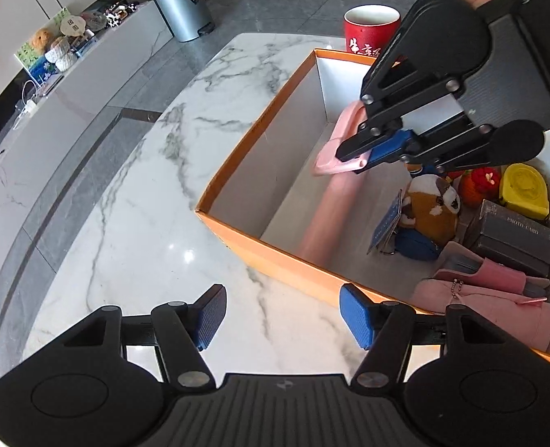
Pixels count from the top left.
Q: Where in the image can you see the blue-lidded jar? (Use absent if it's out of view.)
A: absent
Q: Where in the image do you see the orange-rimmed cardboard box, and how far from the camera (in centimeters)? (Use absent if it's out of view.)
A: (243, 239), 21.1 cm
